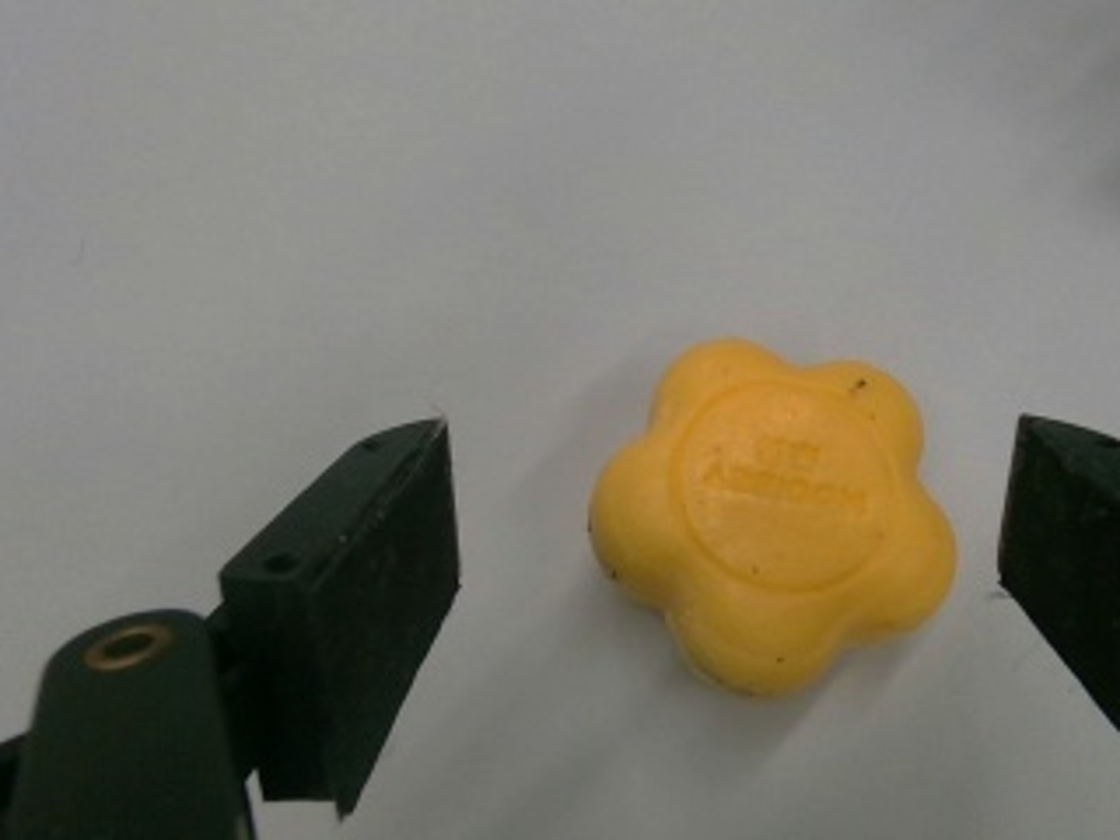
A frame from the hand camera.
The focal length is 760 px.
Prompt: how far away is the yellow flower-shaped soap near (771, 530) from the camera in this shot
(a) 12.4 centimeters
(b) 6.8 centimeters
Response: a

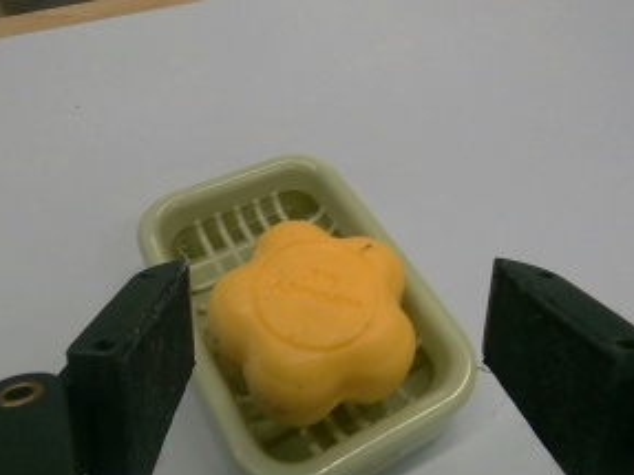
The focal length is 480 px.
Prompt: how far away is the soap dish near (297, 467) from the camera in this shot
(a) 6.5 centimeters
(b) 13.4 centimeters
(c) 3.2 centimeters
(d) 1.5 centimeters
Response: b

